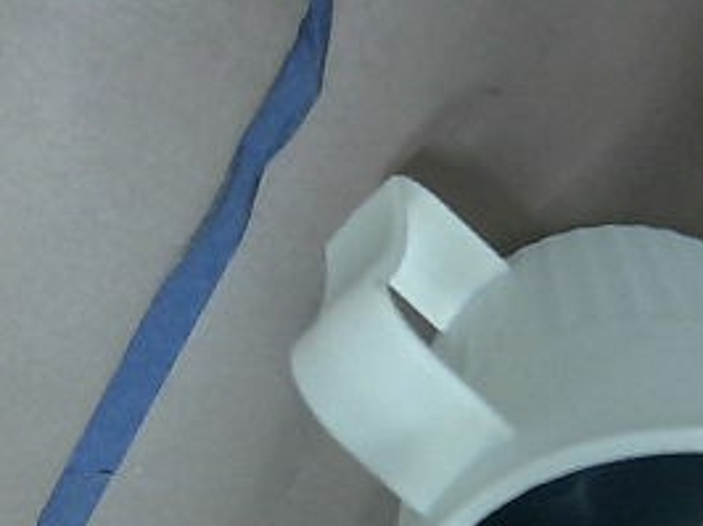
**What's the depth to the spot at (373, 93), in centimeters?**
23.4 centimeters.

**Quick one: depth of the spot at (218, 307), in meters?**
0.250 meters.

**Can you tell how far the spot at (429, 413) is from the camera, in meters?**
0.162 meters.

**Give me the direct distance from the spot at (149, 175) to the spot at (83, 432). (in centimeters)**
6.0 centimeters.

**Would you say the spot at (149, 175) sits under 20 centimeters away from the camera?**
Nope.

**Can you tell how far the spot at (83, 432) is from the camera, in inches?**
10.3 inches.

